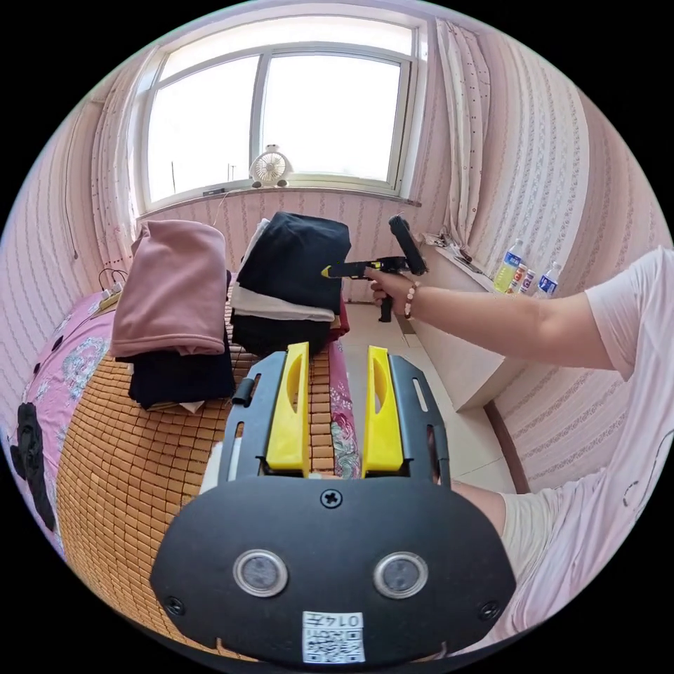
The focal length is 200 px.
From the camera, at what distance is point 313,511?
0.141 ft

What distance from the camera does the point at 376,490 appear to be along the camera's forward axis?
49 mm

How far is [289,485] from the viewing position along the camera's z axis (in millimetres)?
49

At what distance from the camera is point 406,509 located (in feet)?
0.141

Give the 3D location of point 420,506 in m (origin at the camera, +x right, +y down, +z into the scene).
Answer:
(0.023, 0.047, 0.043)

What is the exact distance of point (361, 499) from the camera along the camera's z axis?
46 millimetres

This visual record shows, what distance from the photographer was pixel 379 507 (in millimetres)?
44

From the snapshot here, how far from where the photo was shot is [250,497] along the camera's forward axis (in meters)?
0.044

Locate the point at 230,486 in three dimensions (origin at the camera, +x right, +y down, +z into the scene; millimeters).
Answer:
(-34, 44, 46)

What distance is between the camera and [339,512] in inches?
1.70

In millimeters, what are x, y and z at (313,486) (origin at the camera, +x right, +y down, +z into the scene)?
(-8, 42, 49)

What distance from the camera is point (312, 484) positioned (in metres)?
0.050
